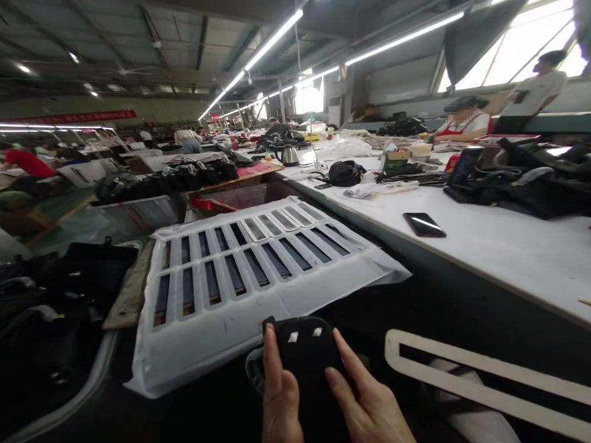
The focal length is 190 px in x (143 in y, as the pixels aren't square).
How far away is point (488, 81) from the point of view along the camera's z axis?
313.2cm

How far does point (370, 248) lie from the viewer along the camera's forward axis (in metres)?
0.711

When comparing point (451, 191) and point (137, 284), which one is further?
point (451, 191)

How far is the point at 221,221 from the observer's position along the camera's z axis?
3.112 feet

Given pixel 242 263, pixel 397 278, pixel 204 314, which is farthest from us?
pixel 242 263

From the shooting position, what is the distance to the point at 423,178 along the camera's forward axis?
0.985 metres

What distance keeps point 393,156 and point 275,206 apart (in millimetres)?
752

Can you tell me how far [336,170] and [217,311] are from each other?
3.209ft

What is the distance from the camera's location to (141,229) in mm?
1352

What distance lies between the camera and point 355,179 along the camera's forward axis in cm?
99.4

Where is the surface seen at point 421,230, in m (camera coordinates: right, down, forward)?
(0.398, 0.037, 0.638)

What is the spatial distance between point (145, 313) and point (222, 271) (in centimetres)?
24.7

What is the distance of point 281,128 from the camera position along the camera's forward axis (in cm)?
246.9

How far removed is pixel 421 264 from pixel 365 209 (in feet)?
1.015

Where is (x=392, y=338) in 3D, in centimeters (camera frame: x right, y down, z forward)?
(16.1, 25.9, 34.8)

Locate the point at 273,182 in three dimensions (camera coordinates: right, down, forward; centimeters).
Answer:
(-18.9, -44.3, 160.2)

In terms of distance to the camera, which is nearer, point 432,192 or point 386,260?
point 386,260

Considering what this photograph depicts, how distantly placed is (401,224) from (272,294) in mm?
521

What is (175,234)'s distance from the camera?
0.879 metres

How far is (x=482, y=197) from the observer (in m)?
0.776

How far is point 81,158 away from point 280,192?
7.488 meters

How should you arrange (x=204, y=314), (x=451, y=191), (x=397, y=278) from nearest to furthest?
1. (x=204, y=314)
2. (x=397, y=278)
3. (x=451, y=191)
